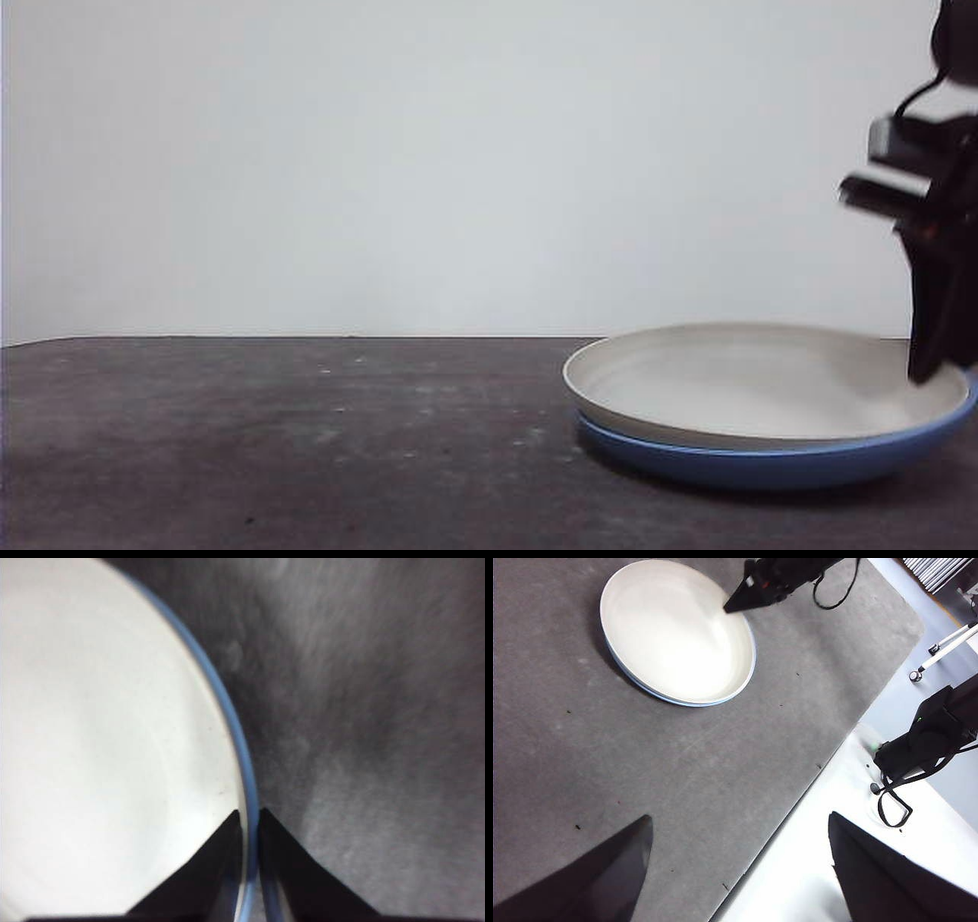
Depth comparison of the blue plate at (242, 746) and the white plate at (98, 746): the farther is the white plate.
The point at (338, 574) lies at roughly 15 centimetres from the camera.
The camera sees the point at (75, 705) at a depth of 16 centimetres.
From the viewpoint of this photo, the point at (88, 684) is 16 centimetres away.
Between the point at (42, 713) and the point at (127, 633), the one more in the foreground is the point at (127, 633).
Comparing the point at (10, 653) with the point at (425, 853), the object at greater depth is the point at (10, 653).
